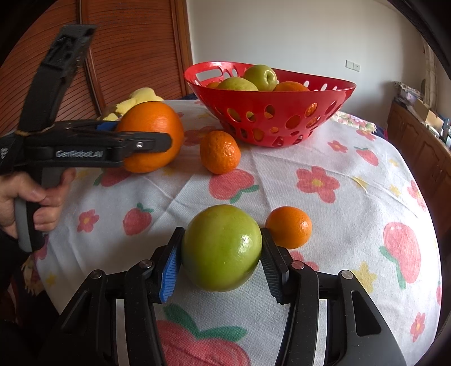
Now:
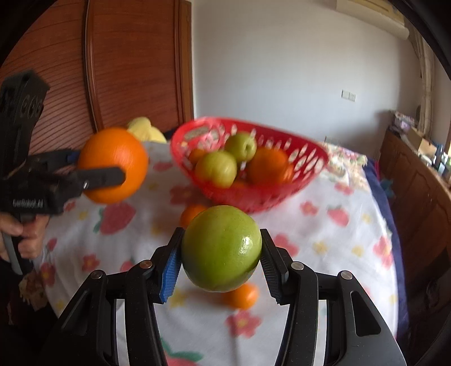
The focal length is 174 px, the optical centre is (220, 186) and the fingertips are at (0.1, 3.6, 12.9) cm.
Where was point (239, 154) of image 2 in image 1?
[260, 81]
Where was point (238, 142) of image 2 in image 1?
[258, 70]
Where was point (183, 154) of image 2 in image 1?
[199, 86]
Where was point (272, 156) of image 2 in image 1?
[295, 86]
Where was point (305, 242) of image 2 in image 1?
[343, 176]
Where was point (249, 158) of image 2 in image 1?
[270, 89]
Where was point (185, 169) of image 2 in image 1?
[202, 98]
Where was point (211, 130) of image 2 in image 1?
[224, 73]
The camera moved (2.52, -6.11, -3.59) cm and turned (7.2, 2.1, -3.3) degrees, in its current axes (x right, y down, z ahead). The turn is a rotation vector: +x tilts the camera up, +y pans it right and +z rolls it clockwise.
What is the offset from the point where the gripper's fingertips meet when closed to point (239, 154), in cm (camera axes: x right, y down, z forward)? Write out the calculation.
In image 1: (260, 81)
Lens distortion: too large to triangulate
Depth ~ 25.0 cm
Right of the camera = (x - centre x) * depth / focal length = (239 - 220) * 25.0 / 174 = 2.7 cm
Down from the camera = (y - centre y) * depth / focal length = (154 - 186) * 25.0 / 174 = -4.6 cm
From the fingertips = (right, down, depth) - fingertips = (2.7, -4.6, 25.0) - (0.1, 3.6, 12.9) = (2.6, -8.2, 12.1) cm
If I closed now, would that point be between the fingertips? no
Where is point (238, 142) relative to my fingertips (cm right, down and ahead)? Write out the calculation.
In image 1: (258, 70)
Lens distortion: too large to triangulate
Depth ~ 24.9 cm
Right of the camera = (x - centre x) * depth / focal length = (238 - 220) * 24.9 / 174 = 2.6 cm
Down from the camera = (y - centre y) * depth / focal length = (142 - 186) * 24.9 / 174 = -6.3 cm
From the fingertips = (right, down, depth) - fingertips = (2.6, -6.3, 24.9) - (0.1, 3.6, 12.9) = (2.5, -9.9, 12.0) cm
If I closed now, would that point be between the fingertips? no
